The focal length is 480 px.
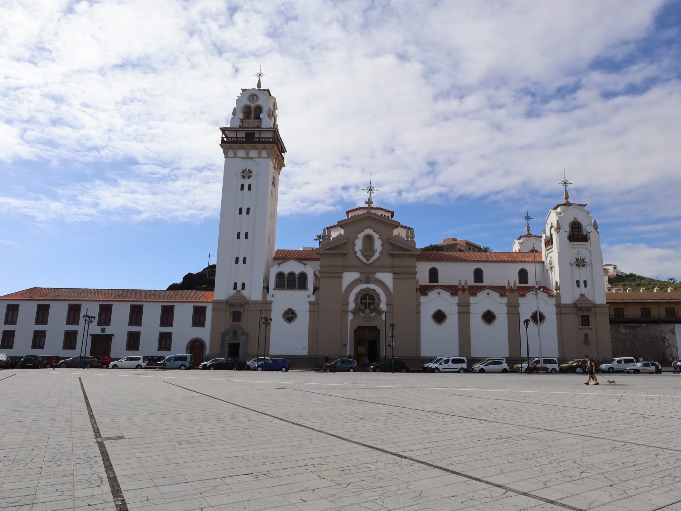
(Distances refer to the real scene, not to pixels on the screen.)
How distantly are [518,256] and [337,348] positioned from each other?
22.1m

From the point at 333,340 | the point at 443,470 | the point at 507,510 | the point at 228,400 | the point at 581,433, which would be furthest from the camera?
the point at 333,340

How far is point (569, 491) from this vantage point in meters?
5.05

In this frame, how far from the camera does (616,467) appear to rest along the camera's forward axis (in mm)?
6031

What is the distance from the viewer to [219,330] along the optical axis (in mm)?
45333

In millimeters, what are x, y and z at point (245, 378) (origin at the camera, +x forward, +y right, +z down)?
(26616, -5225, 6803)

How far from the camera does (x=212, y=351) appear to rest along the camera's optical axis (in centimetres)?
4491

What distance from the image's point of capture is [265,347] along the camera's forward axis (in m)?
43.4

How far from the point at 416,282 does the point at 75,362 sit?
32.1 meters

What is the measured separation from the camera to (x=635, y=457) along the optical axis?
21.6ft

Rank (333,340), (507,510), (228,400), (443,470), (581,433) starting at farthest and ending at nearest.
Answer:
(333,340)
(228,400)
(581,433)
(443,470)
(507,510)

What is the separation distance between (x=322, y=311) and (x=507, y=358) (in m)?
18.2

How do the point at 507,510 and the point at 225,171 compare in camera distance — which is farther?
the point at 225,171

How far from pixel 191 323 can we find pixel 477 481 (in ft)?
151

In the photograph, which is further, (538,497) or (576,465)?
(576,465)

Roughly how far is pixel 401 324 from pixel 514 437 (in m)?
37.1

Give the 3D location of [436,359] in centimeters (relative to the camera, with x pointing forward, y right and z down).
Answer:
(4147, 852, 917)

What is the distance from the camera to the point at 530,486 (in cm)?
525

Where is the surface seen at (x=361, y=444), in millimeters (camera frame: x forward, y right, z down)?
(7814, 350, 3113)

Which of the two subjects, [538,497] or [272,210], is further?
[272,210]

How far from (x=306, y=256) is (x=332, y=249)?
446cm

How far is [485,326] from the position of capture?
1784 inches

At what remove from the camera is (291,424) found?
32.3ft
